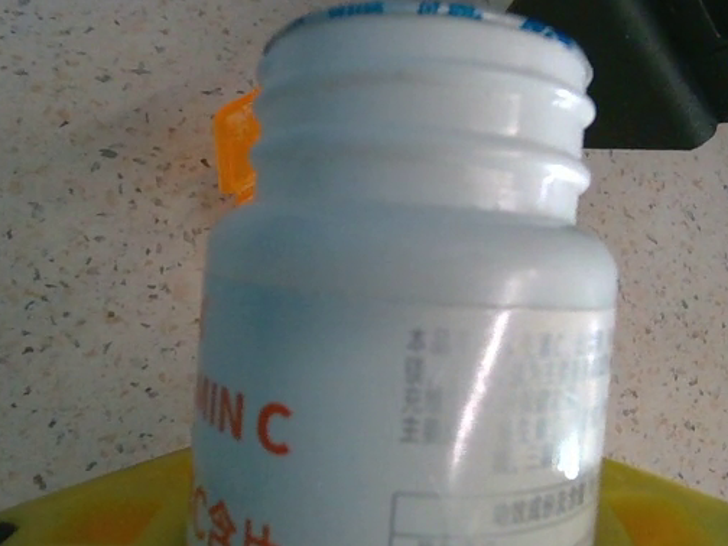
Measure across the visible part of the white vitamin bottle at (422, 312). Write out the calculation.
Physical size ~ 4.3 cm
Opposite edges: (203, 298), (614, 326)
Size in pixels = sqrt((614 - 203)**2 + (326 - 298)**2) = 412 px
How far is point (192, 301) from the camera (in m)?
0.173
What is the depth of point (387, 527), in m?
0.048
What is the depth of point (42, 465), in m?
0.151
